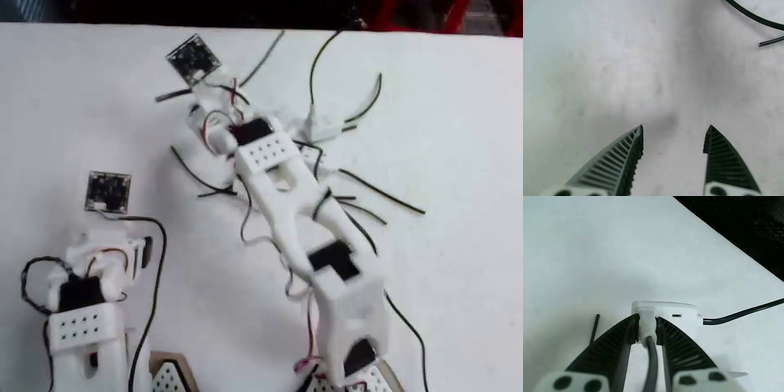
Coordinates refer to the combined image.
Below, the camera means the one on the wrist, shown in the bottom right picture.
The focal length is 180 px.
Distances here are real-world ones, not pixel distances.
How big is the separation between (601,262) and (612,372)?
18.0 centimetres

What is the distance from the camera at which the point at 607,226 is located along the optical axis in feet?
0.843

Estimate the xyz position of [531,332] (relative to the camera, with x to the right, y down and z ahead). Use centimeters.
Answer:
(-13.1, 3.9, 19.1)

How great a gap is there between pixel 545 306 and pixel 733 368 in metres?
0.224

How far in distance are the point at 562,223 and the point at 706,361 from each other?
0.251 metres

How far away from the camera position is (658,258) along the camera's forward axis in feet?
0.832

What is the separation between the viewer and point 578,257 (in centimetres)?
23.1

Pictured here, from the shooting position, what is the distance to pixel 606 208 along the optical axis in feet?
0.878

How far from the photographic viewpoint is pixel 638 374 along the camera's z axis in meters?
0.195

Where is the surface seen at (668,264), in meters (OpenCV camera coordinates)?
(0.015, -0.040, 0.253)

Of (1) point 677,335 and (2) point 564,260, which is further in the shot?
(2) point 564,260

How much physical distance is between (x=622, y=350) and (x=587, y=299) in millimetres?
137

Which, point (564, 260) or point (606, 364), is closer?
point (606, 364)

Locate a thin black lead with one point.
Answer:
(743, 313)

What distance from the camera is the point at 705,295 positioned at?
0.804 feet

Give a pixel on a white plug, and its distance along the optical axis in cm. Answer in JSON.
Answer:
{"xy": [646, 328], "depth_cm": 11.9}

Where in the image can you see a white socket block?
(665, 309)

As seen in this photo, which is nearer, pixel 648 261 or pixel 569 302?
pixel 569 302

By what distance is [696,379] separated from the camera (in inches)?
2.90

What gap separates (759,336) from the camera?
238 millimetres
